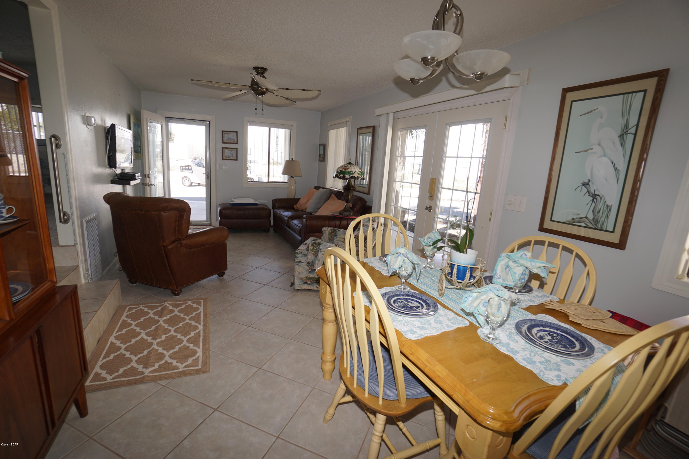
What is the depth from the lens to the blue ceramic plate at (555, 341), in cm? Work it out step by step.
Edge pixels: (516, 323), (593, 354)
True span parallel to the image plane ≈ 31.8 cm
Span in the image = √((593 − 516)² + (354 − 323)²) = 83 px
Focal length ≈ 290 px
Distance = focal length × true span / span in the image = 290 × 31.8 / 83 = 111.1 cm
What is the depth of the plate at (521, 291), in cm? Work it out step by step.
Edge pixels: (482, 278), (532, 291)
True span parallel to the image plane ≈ 29.9 cm
Span in the image = √((532 − 482)² + (291 − 278)²) = 52 px
Distance = focal length × true span / span in the image = 290 × 29.9 / 52 = 166.8 cm
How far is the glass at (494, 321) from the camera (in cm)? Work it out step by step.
Edge pixels: (501, 297), (488, 341)
True span parallel to the image plane ≈ 17.9 cm
Span in the image = √((501 − 488)² + (341 − 297)²) = 46 px
Distance = focal length × true span / span in the image = 290 × 17.9 / 46 = 112.8 cm
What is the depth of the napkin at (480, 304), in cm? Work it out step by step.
Edge pixels: (460, 305), (517, 296)
True span parallel to the image plane ≈ 21.2 cm
Span in the image = √((517 − 460)² + (305 − 296)²) = 58 px
Distance = focal length × true span / span in the image = 290 × 21.2 / 58 = 106.0 cm
